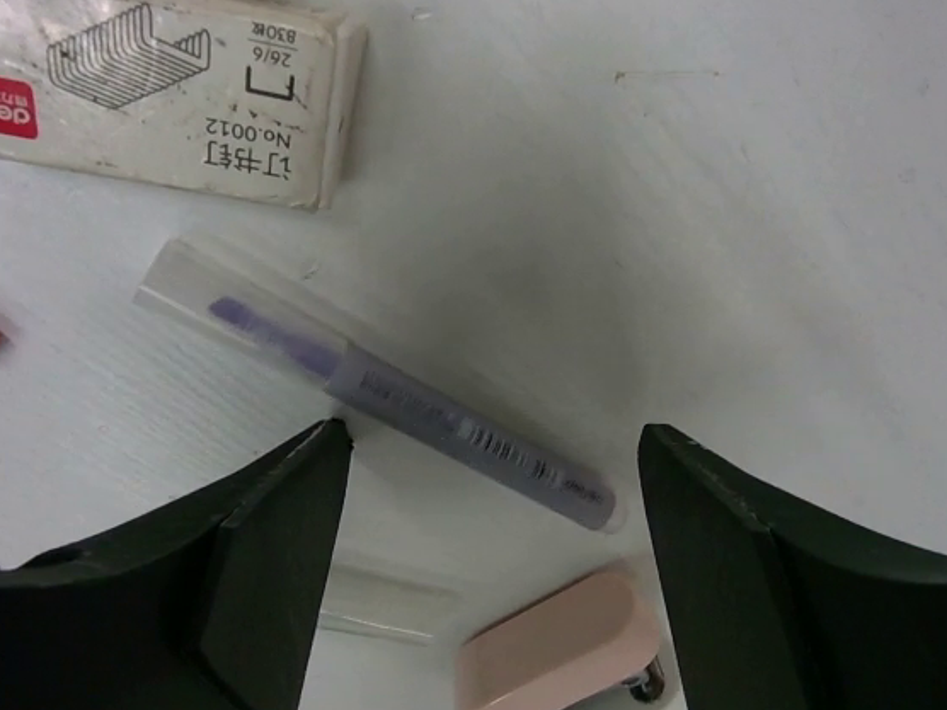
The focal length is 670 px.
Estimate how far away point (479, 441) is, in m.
0.15
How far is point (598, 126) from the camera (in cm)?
11.9
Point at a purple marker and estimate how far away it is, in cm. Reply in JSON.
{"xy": [396, 397], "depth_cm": 14.3}
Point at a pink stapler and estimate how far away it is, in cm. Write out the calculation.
Location: (564, 659)
Edge pixels: (456, 703), (659, 633)
Size in the image = √((659 - 456)² + (703 - 633)²) = 215 px
True size ≈ 5.7 cm
Depth = focal length × true size / size in the image = 670 × 5.7 / 215 = 17.8 cm
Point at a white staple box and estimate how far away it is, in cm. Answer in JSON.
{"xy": [174, 97], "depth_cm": 9.7}
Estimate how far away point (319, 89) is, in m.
0.10
